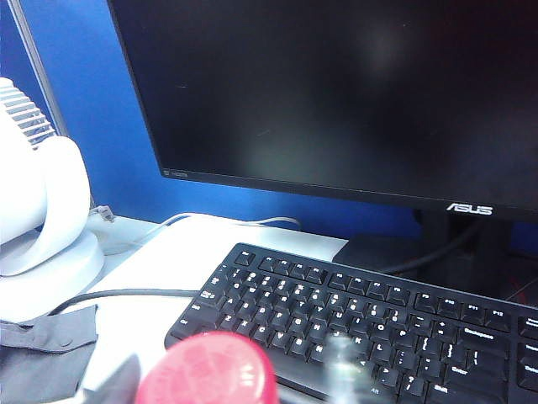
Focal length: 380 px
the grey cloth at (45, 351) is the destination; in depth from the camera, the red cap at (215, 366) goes farther
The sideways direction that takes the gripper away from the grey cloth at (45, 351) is right.
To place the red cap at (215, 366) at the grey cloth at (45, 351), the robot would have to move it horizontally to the left in the image.
